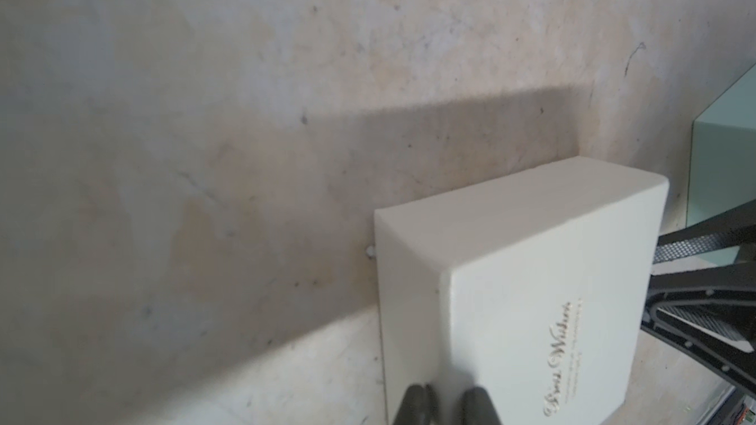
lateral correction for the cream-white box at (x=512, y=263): right
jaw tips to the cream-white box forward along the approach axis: 0.8 cm
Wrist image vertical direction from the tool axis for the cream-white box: up
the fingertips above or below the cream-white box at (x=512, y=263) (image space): below
